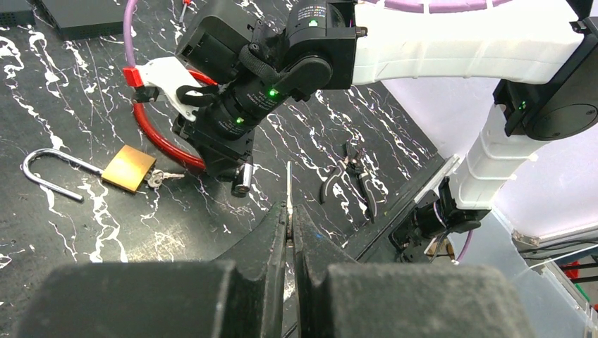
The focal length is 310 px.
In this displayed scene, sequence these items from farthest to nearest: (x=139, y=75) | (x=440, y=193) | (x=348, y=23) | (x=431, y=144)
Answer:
1. (x=431, y=144)
2. (x=440, y=193)
3. (x=139, y=75)
4. (x=348, y=23)

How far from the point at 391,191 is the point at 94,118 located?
54.5 centimetres

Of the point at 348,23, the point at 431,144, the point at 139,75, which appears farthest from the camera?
the point at 431,144

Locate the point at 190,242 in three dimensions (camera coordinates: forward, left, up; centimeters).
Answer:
(40.9, 13.8, -9.5)

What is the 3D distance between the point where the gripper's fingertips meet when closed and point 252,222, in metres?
0.325

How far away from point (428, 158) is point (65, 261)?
0.744 m

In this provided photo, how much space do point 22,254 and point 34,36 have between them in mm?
321

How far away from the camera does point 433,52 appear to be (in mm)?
265

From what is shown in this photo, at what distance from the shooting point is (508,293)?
0.104ft

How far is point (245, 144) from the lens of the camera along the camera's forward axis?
0.387m

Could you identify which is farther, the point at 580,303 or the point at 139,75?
the point at 580,303

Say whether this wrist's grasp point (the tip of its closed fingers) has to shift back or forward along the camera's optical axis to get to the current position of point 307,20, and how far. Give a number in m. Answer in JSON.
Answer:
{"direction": "forward", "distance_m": 0.105}

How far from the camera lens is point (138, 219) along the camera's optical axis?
392 millimetres

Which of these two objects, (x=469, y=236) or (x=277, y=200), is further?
(x=469, y=236)

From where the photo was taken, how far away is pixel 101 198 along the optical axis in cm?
38.3

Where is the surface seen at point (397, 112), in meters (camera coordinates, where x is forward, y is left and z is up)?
(0.792, -0.270, 0.155)

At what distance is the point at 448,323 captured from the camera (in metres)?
0.030

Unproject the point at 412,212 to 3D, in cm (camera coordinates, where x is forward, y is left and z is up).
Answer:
(62.6, -24.6, -8.3)

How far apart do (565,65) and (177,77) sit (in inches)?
14.42

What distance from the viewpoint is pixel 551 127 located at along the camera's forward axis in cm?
30.2

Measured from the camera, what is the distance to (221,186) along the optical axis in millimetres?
467

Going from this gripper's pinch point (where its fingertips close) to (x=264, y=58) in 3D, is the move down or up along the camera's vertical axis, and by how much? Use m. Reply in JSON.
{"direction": "up", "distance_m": 0.120}

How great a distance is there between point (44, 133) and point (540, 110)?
0.566 metres

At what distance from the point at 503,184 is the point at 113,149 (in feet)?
1.841

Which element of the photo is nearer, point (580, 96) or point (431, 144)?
point (580, 96)

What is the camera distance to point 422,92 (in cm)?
78.2

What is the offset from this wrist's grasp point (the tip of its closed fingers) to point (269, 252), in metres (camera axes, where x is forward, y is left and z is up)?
(-0.065, 0.004, -0.005)
